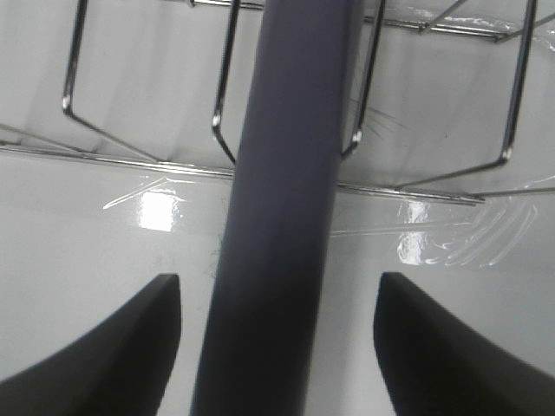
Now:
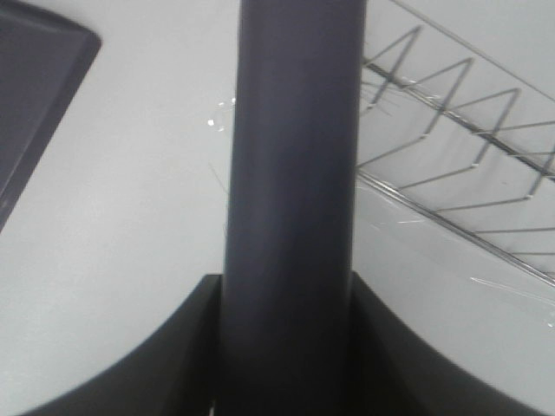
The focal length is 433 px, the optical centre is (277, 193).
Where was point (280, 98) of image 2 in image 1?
moved
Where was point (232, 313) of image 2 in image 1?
moved
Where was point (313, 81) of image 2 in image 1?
moved
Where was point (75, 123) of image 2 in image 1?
out of view
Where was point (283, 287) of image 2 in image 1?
moved
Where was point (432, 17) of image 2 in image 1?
out of view
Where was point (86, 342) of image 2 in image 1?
out of view
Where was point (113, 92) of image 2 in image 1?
out of view
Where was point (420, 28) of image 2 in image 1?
out of view
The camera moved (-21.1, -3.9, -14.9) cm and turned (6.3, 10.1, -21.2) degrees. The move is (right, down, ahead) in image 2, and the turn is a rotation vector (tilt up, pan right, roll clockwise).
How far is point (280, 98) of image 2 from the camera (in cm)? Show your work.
In image 1: it moved, so can't triangulate
Depth ~ 8.7 cm
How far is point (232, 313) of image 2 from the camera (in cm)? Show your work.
In image 1: it moved, so can't triangulate
Depth ~ 8.8 cm
